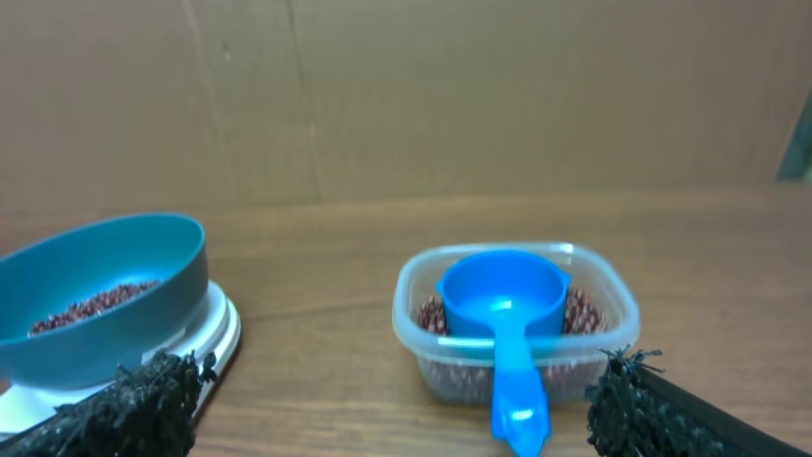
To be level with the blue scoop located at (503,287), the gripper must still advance 8.4 in.
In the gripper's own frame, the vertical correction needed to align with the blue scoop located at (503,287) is 4.4 in down.
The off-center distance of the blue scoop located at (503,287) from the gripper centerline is 3.2 in to the right.
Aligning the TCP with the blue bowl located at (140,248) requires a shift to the left.
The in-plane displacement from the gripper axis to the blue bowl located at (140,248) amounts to 9.9 in to the left and 4.3 in down.
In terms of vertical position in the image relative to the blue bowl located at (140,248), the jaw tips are further down.
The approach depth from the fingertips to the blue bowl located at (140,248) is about 10.7 in.
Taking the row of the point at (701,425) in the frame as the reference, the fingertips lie above it.
